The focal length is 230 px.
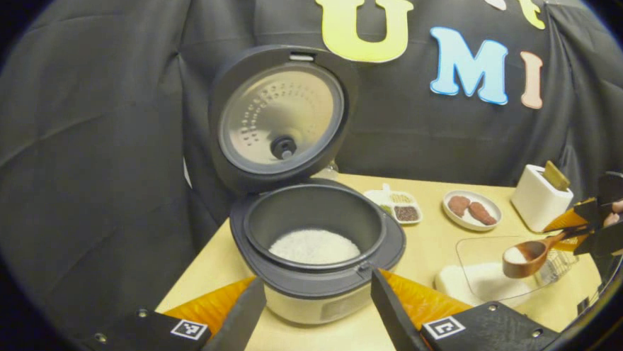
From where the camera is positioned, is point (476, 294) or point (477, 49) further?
point (477, 49)

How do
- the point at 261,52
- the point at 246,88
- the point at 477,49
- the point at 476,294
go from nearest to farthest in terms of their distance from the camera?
the point at 261,52, the point at 246,88, the point at 476,294, the point at 477,49

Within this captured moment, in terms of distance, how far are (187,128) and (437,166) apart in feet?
3.305

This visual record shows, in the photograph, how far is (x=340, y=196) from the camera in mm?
405

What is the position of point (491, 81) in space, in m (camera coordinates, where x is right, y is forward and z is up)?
(0.715, 0.607, 0.418)

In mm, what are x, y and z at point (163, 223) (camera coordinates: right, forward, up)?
(-547, 690, -205)

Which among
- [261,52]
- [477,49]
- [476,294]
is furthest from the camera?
[477,49]

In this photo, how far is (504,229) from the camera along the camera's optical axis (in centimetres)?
48.9

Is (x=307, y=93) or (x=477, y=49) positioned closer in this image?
(x=307, y=93)

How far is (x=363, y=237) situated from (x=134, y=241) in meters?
0.725

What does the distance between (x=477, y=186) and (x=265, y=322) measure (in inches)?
35.97

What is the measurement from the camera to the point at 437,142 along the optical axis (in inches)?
29.73

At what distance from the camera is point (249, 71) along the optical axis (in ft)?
0.779

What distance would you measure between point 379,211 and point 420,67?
2.109 feet

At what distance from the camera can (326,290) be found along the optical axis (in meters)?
0.224

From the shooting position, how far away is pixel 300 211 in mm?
421

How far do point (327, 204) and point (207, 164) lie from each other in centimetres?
62.6

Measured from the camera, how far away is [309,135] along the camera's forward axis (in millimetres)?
393

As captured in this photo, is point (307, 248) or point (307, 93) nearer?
point (307, 93)

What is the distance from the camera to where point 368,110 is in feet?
2.418

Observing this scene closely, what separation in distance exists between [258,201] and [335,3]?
0.776m

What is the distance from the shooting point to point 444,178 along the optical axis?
0.812 m

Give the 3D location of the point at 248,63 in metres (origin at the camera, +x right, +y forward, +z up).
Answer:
(-0.075, 0.227, 0.148)
